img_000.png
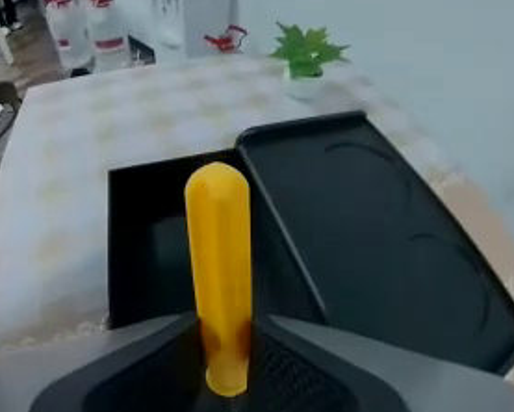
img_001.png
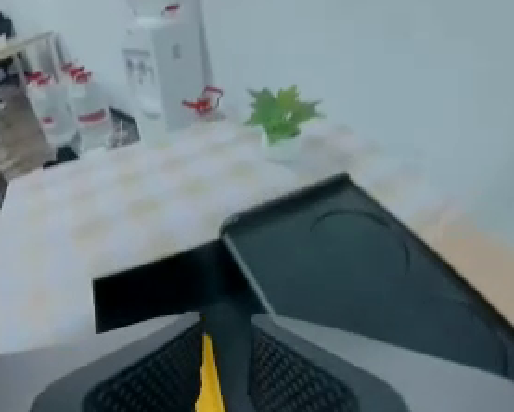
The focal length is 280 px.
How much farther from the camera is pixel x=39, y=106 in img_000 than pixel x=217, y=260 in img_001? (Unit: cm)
9.1
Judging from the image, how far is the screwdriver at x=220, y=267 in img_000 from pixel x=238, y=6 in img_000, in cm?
136.4
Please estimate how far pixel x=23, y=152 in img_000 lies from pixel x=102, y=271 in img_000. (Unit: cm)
21.2
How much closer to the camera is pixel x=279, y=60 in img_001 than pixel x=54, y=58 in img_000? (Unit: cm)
84.4
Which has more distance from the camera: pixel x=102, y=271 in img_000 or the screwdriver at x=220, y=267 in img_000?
pixel x=102, y=271 in img_000
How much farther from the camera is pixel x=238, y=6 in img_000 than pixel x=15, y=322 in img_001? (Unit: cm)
87.9
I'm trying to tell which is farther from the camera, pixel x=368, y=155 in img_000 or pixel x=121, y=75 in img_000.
pixel x=121, y=75 in img_000
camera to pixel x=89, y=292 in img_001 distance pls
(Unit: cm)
25.2
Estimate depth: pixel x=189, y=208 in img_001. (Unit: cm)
34.1
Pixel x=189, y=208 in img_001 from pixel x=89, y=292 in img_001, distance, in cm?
15.0
